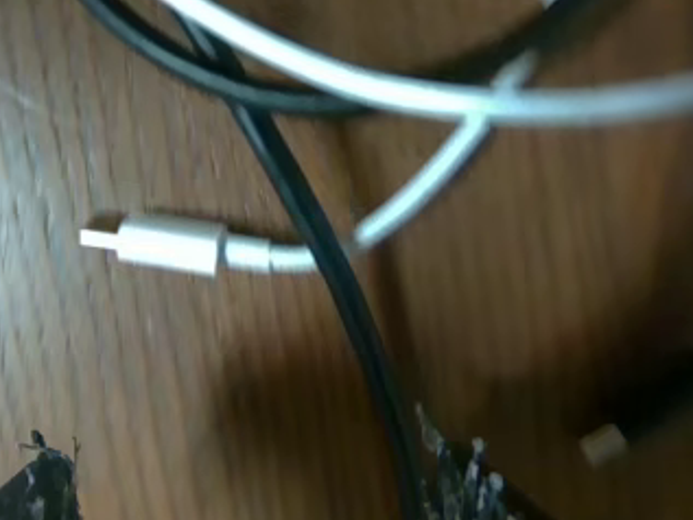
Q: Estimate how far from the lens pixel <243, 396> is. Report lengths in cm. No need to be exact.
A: 13 cm
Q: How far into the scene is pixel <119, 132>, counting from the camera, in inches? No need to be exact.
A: 5 in
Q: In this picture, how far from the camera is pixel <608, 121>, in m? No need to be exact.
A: 0.13 m
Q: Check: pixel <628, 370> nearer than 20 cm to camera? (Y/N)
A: Y
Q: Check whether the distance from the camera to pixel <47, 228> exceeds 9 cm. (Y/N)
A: Y
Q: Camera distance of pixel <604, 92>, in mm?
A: 128 mm
